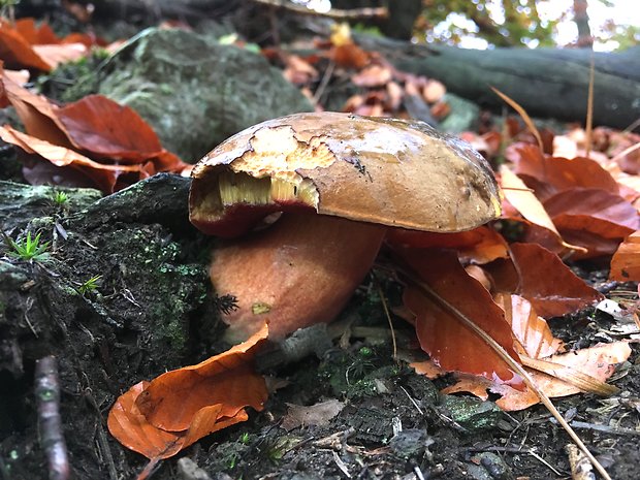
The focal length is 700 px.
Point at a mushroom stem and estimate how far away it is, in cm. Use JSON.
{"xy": [294, 272], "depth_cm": 27.9}
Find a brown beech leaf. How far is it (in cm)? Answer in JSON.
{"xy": [549, 385], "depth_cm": 25.6}
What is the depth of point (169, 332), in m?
0.27
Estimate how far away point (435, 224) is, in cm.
23.2
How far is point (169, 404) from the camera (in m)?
0.24
